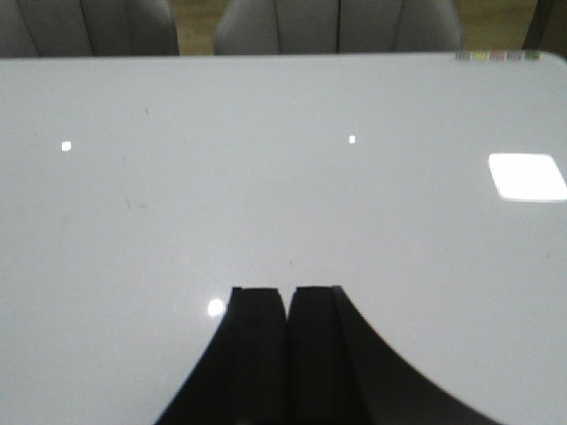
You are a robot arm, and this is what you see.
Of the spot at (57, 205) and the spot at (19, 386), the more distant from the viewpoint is the spot at (57, 205).
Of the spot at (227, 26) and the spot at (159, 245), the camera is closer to the spot at (159, 245).
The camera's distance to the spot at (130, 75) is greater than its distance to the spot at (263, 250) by 0.290 meters.
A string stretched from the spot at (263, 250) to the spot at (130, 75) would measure 0.467 meters.
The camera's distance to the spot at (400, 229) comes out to 0.488 meters.
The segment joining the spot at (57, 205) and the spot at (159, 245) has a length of 0.156 meters.
